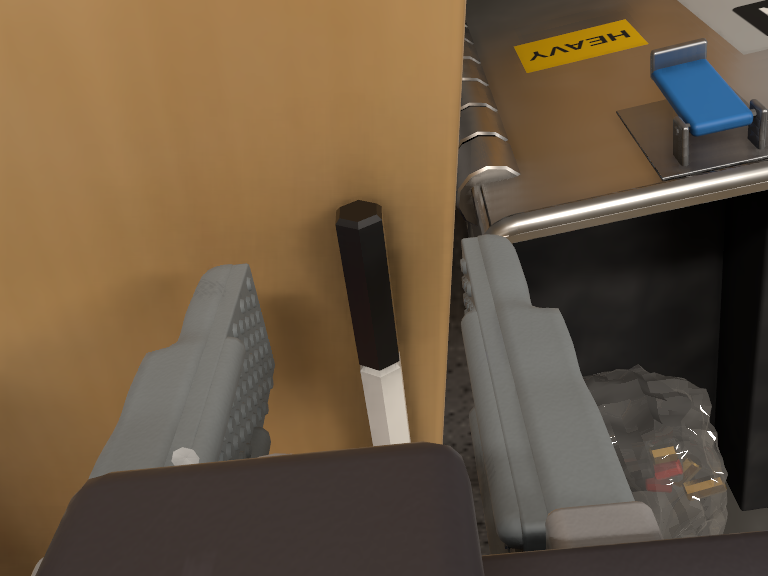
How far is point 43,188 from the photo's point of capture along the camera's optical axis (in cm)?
16.3

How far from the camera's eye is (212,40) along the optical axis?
0.14 metres

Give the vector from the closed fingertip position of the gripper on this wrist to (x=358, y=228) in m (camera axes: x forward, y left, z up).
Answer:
(-0.001, 0.001, 0.017)

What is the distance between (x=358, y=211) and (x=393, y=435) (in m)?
0.07

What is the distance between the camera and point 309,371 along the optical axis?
0.20 m

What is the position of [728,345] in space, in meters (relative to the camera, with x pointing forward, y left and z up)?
(0.567, -0.272, -0.045)

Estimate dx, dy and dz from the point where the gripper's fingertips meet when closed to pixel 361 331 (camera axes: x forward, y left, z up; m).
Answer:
(0.018, 0.001, -0.007)

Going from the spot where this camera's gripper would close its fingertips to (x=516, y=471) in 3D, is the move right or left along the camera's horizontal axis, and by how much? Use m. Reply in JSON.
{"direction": "right", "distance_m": 0.022}

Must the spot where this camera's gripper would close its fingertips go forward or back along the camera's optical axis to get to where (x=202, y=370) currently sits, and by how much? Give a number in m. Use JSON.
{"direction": "back", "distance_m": 0.037}

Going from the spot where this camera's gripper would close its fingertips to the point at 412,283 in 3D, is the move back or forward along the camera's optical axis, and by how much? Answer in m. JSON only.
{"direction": "forward", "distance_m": 0.023}

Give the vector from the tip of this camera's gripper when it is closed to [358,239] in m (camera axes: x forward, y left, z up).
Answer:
(0.000, 0.001, 0.014)

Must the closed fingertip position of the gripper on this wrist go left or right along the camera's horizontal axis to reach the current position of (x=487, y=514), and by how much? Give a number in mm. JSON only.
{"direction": "right", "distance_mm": 22}

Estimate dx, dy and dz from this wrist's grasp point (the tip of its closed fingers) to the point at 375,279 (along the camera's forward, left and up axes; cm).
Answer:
(0.8, -0.3, 0.6)

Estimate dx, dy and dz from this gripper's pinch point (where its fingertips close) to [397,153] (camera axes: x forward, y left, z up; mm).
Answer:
(1, -8, 33)

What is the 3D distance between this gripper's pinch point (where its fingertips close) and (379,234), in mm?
16

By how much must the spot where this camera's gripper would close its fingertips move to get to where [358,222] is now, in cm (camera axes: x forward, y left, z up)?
(-0.1, 0.1, 1.8)

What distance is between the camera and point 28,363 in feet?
0.64

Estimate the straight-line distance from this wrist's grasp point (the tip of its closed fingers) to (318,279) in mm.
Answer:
25
